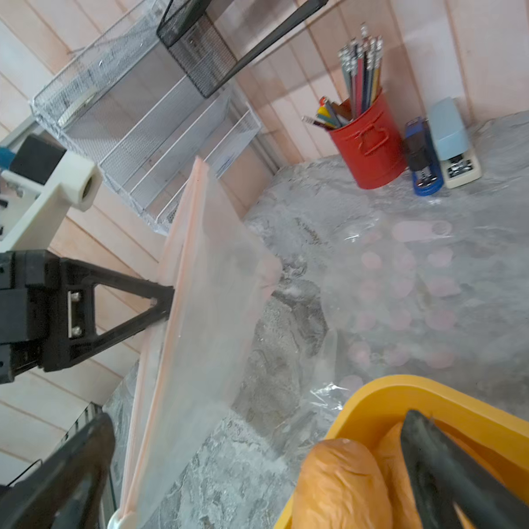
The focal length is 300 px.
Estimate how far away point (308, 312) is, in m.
0.42
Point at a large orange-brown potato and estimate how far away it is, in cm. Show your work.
Pixel: (340, 491)
Endpoints: (297, 483), (385, 483)
Span in pixels = 385 - 297 = 88 px
Actual span ≈ 5.4 cm
Depth = focal length * actual span / span in pixels = 300 * 5.4 / 88 = 18.4 cm
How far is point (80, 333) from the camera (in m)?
0.19
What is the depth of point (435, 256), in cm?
34.2
